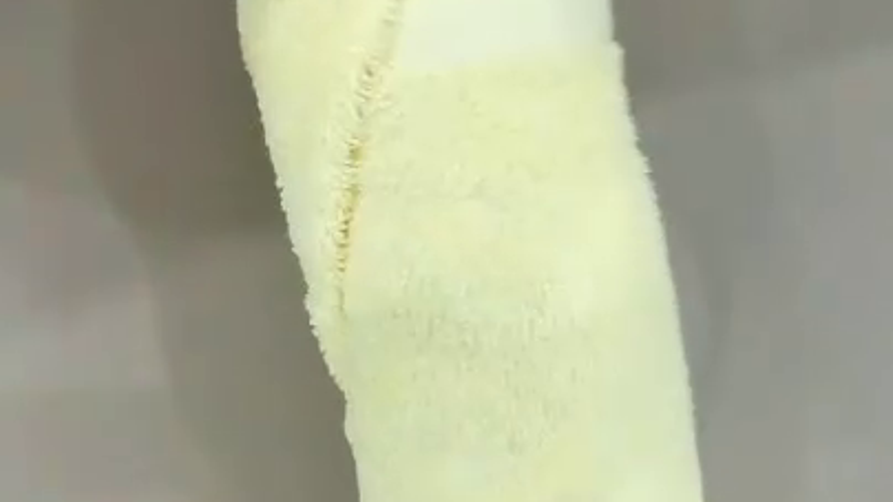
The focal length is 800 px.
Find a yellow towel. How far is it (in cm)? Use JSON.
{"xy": [487, 392], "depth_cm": 14.6}
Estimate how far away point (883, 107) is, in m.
0.229
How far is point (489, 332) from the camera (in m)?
0.143
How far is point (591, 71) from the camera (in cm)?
13.9
